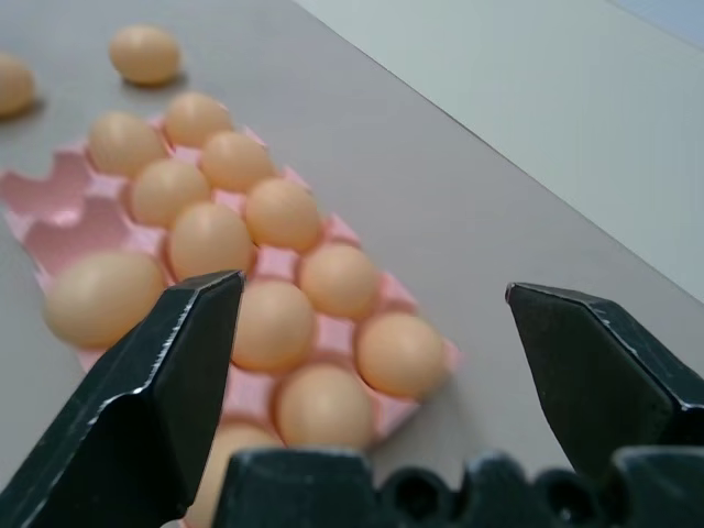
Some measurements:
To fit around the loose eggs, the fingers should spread 5.2 centimetres.
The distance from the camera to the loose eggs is 31.9 centimetres.
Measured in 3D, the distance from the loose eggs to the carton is 14.1 centimetres.
